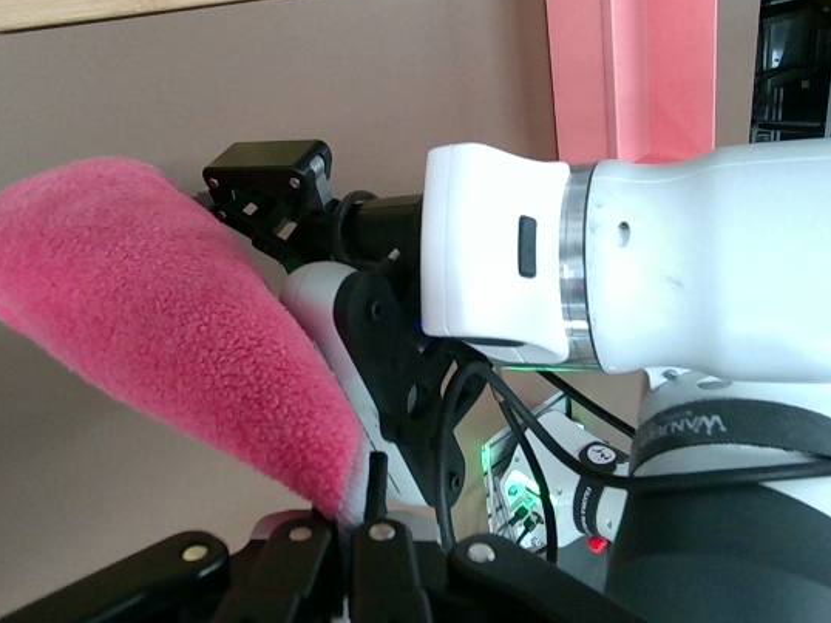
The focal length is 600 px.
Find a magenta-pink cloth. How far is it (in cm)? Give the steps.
Location: (90, 255)
Opposite edges: (128, 404), (237, 243)
Size in the image = √((237 - 128)² + (404 - 243)²) = 194 px
Physical size ≈ 5.4 cm
Distance = focal length · physical size / size in the image = 600 · 5.4 / 194 = 16.7 cm
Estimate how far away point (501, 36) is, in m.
0.721
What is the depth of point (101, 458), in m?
0.524
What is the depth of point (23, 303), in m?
0.156
